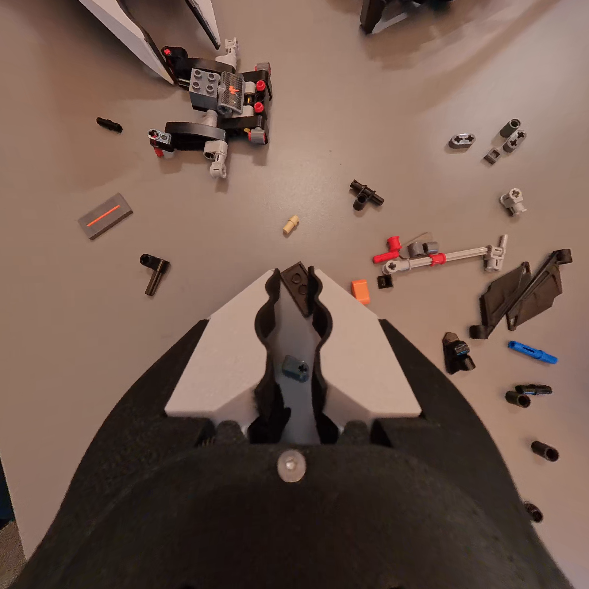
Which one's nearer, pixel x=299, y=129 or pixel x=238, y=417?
Going with pixel x=238, y=417.
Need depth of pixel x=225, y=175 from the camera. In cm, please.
It's roughly 16.3 cm from the lens.
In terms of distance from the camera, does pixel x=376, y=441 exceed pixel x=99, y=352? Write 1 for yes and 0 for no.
0
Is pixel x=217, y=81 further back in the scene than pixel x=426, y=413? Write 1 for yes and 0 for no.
1
